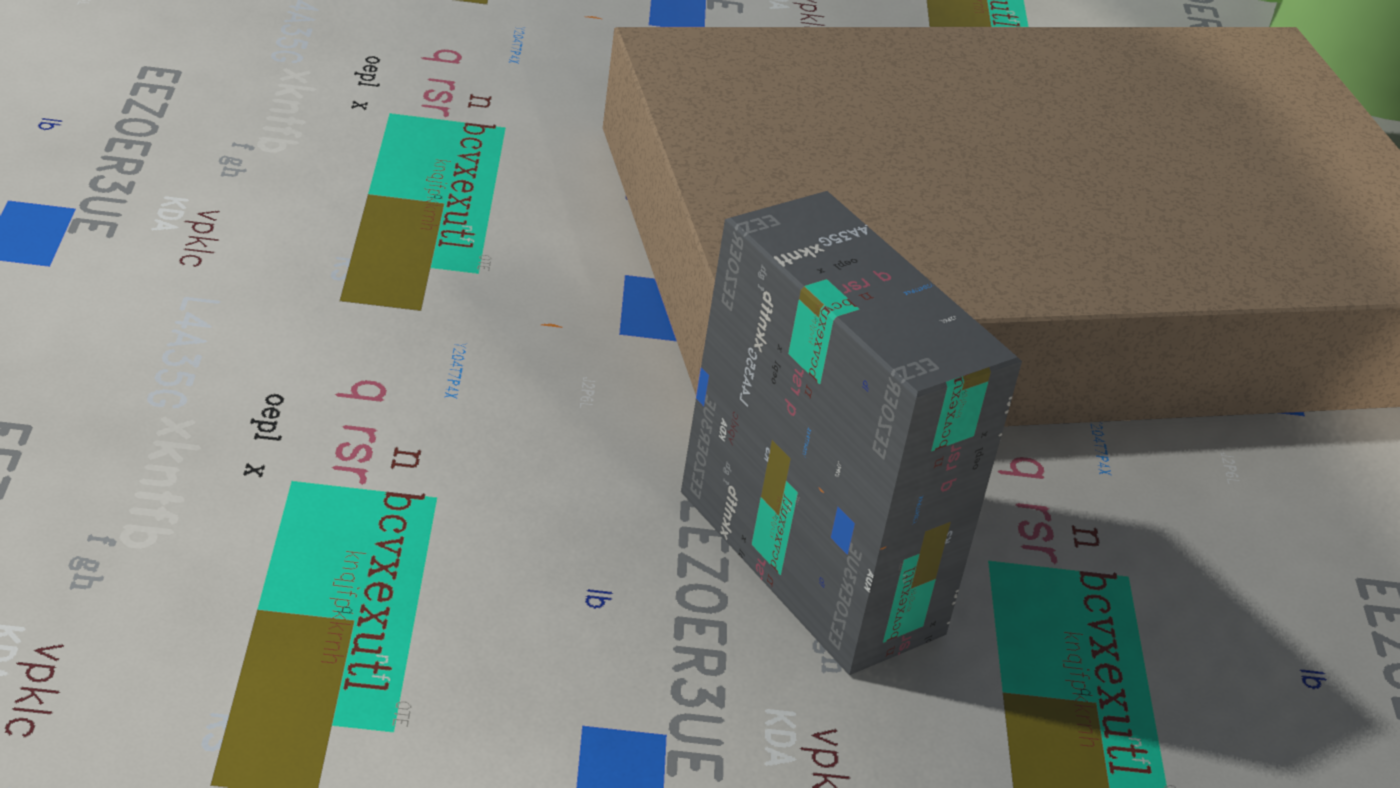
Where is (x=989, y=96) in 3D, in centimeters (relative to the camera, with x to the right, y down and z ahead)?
(8.3, -8.6, 63.6)

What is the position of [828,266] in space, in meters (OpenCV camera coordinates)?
(0.028, -0.028, 0.476)

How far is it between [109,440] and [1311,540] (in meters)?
0.30

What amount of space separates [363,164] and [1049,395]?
207 mm

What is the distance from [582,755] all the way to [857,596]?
0.228 feet

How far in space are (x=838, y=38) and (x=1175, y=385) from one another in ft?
0.50

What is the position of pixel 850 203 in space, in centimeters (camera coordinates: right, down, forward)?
(4.0, -5.0, 58.2)

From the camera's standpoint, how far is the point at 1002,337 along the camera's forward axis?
0.55 meters

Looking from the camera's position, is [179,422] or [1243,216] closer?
[179,422]

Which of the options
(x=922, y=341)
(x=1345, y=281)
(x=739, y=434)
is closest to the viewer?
(x=922, y=341)

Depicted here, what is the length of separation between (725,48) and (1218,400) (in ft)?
0.57

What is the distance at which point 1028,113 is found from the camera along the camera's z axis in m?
0.63

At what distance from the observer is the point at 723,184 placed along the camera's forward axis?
581 mm

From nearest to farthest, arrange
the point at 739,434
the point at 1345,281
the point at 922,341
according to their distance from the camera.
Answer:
the point at 922,341 → the point at 739,434 → the point at 1345,281

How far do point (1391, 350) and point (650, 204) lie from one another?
203 mm

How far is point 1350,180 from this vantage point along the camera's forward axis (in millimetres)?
625

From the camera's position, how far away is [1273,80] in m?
0.67

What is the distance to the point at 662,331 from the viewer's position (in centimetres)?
58.7

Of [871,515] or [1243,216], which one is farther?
[1243,216]

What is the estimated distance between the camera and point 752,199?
1.895 feet

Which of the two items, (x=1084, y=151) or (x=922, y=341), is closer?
(x=922, y=341)

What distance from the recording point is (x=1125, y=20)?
2.496 ft

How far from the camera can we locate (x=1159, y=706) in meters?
0.50
